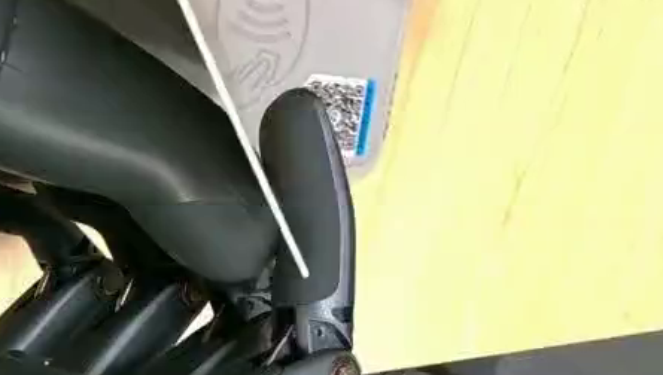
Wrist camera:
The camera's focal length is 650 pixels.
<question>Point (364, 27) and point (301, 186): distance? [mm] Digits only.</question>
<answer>74</answer>
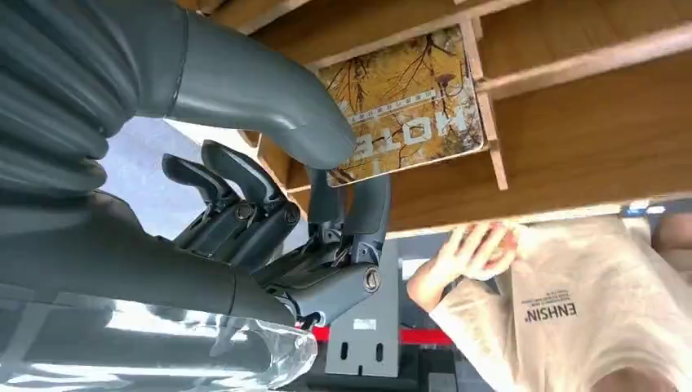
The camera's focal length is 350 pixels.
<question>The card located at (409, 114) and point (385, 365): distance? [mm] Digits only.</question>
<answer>974</answer>
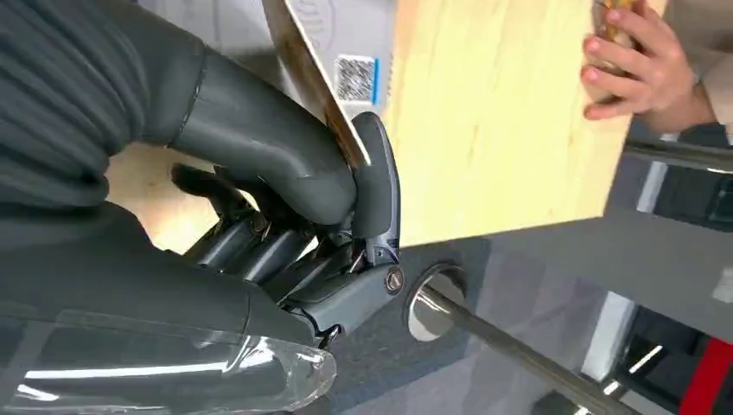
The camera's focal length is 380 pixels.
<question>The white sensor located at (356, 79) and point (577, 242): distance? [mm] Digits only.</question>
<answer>957</answer>
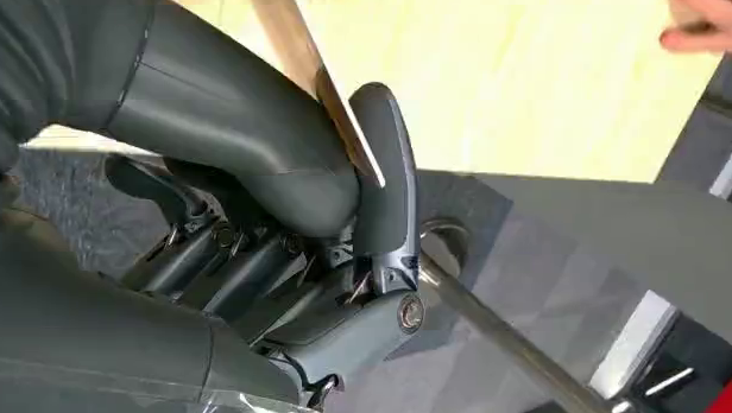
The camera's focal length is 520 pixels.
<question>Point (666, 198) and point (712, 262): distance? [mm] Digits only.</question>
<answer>141</answer>
